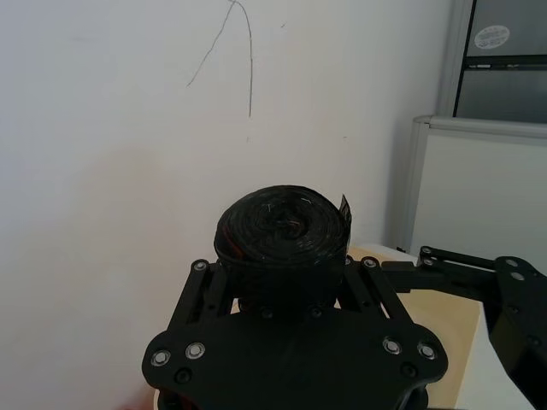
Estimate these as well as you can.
How far is it from the spot at pixel <286, 375> over to the spot at pixel <303, 356>, in centimeters? Digits only.
0.9
Identify the one closer to the camera: the spot at pixel <265, 124> or the spot at pixel <342, 125>.
spot at pixel <265, 124>
I want to know how far the spot at pixel <342, 125> is from the spot at pixel <167, 49>. Measure in centimeters. Digits only.
33.0
Give the depth of the spot at pixel <167, 49> relative to the camera. Measure in centimeters. Digits only.
26.9
Okay, how far behind the spot at pixel <286, 375> does the spot at pixel <282, 63> sit, in centimeters? Digits only.
27.8
Depth reading at the spot at pixel <303, 356>, in centimeters? Digits only.
11.1
The spot at pixel <257, 97> to the spot at pixel <265, 124>, how far, in centimeters? Digits only.
3.4
Range to the spot at pixel <257, 97>, in centimeters? Digits only.
36.8
